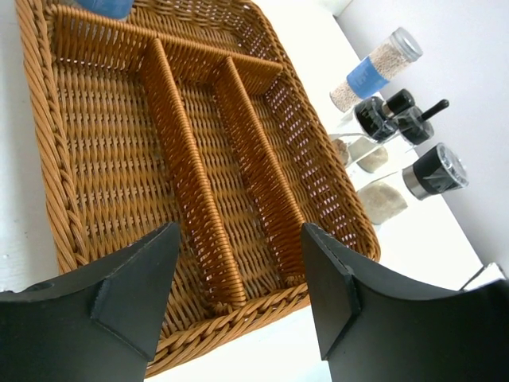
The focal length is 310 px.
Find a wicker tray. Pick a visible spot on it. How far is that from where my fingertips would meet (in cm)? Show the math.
Where the fingertips would meet: pixel (238, 230), depth ≈ 14.9 cm
Wicker tray: pixel (173, 113), depth ≈ 26.6 cm
Forward = object depth - fingertip depth = 26.6 - 14.9 = 11.7 cm
Right of the fingertips ≈ -6.0 cm
Down from the fingertips ≈ -8.7 cm
Distance = √(forward² + right² + down²) = √(11.7² + (-6.0)² + (-8.7)²) = 15.8 cm
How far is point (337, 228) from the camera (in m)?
0.361
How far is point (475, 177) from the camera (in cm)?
66.3
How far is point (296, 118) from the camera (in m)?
0.393
